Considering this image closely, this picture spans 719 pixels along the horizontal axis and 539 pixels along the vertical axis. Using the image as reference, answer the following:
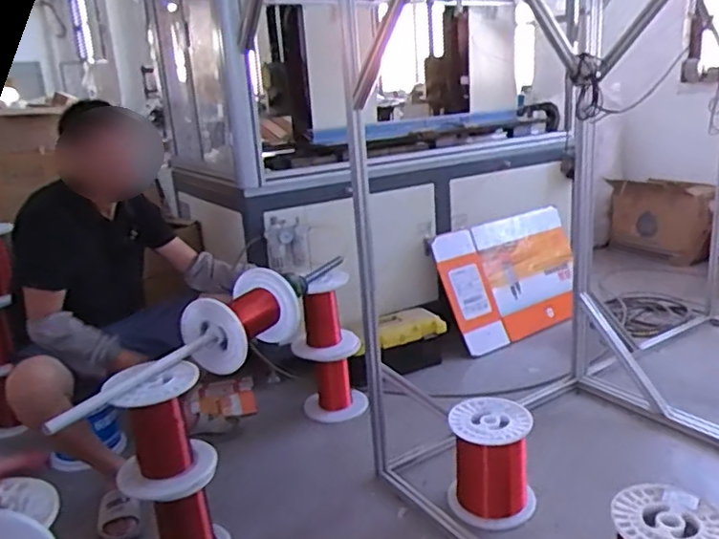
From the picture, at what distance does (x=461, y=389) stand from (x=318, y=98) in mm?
1145

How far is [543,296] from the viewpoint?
250.0 centimetres

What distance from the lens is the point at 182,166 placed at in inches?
105.01

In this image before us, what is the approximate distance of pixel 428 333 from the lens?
218.0cm

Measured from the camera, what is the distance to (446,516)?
1.48m

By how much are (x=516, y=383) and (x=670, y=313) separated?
873mm

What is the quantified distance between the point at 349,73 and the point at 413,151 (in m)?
0.97

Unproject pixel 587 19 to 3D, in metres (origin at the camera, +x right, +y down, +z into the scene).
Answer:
(0.642, -0.704, 1.709)

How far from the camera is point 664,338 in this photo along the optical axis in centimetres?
218.8

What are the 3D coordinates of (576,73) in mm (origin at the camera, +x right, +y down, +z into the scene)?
(600, -545, 1683)

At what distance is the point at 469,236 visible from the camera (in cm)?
242.9

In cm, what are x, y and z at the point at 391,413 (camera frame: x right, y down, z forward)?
(9.8, 43.9, 185.4)

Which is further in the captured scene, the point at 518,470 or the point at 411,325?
the point at 411,325

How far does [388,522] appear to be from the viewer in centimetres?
147.4

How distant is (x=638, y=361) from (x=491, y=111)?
1.21m

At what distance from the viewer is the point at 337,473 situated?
1646 mm

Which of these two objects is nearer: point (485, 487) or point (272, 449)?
point (485, 487)

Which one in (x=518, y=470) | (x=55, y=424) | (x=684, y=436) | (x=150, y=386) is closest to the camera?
(x=55, y=424)

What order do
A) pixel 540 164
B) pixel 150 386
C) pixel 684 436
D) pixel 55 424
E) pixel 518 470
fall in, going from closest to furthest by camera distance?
pixel 55 424 → pixel 150 386 → pixel 518 470 → pixel 684 436 → pixel 540 164

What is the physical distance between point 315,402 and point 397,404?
0.29 metres

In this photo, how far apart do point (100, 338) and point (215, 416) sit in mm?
492

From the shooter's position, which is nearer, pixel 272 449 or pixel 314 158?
pixel 272 449

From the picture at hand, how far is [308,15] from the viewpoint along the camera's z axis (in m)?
2.18
